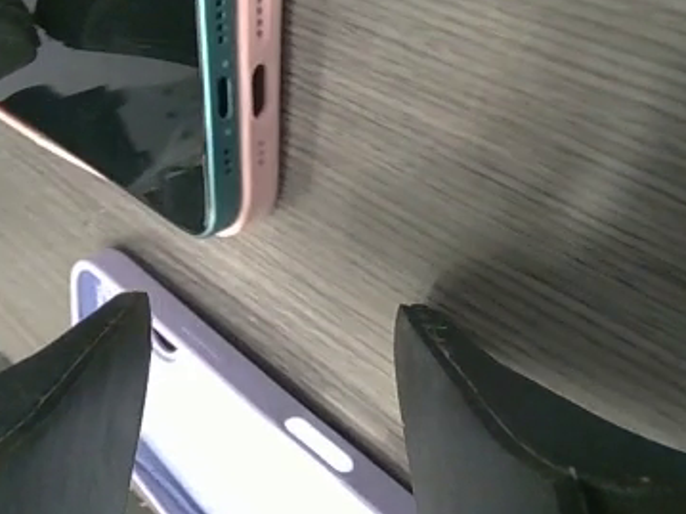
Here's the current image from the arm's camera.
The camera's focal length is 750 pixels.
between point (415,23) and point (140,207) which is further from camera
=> Point (140,207) is further away.
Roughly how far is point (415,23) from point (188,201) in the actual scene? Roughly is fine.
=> Close to 6 centimetres.
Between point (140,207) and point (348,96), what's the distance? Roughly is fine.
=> Roughly 9 centimetres.
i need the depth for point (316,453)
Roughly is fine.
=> 18 centimetres from the camera.
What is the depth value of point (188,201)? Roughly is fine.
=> 16 centimetres from the camera.
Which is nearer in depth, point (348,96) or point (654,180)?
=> Point (654,180), by the look of it.
